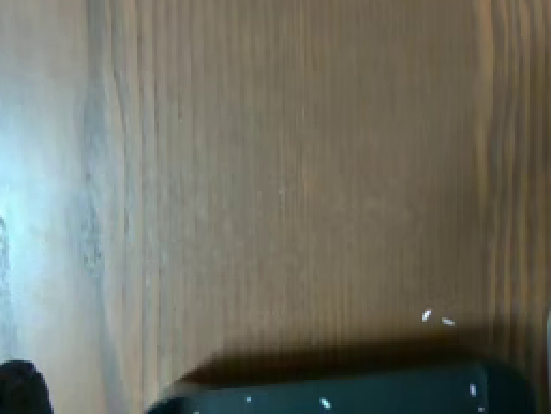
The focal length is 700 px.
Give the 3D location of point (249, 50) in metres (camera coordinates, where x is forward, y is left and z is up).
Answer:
(0.345, 0.012, 0.078)

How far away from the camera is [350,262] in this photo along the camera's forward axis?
0.36 metres

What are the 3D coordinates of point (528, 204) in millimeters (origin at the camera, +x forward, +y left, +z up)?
(365, -137, 1)

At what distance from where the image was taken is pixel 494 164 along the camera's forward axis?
1.187 feet

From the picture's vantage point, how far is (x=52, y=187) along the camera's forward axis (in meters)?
0.34

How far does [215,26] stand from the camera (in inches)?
13.50

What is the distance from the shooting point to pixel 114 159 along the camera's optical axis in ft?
1.13

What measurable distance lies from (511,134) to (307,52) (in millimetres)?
118

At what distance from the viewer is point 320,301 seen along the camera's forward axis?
359 mm

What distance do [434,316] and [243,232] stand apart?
0.11 meters

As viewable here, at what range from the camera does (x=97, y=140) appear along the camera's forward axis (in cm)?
34.3

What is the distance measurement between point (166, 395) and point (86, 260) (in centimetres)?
7.6

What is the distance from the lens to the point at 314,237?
356 mm

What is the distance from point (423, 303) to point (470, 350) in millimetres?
37

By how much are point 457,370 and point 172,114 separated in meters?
0.20

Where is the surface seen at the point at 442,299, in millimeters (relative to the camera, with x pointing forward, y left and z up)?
(364, -88, -48)

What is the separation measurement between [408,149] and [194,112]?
0.11 meters

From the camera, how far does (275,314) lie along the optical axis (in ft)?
1.17

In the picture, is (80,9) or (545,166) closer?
(80,9)
